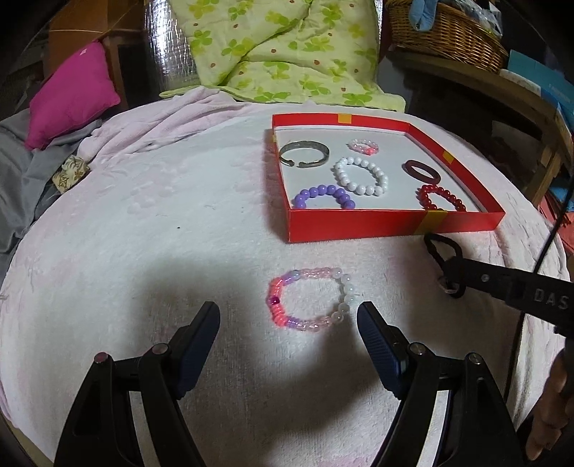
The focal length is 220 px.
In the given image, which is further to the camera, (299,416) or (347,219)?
(347,219)

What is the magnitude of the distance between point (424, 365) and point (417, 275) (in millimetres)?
104

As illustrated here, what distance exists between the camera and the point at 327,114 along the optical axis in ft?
1.068

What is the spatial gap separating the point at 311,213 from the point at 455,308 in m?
0.133

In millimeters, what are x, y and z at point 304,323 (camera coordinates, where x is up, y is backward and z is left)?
(-46, -128, -10)

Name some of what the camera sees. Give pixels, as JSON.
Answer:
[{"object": "pink-and-white bead bracelet", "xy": [311, 299]}]

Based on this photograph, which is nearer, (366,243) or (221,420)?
(221,420)

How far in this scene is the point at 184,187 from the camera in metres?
0.237

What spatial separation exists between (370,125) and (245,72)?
1.913 feet

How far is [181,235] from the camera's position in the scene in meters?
0.184

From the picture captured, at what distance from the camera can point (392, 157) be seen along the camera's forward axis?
267mm

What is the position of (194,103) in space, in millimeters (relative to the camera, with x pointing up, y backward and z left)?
(329, -397, 214)

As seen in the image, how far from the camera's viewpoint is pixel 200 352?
0.085 meters

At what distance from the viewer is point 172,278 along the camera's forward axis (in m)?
0.153

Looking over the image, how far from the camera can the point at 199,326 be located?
0.090 metres

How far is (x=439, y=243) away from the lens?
169 millimetres

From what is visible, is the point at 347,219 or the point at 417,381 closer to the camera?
the point at 417,381

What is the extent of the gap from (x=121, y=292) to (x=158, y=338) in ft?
0.196
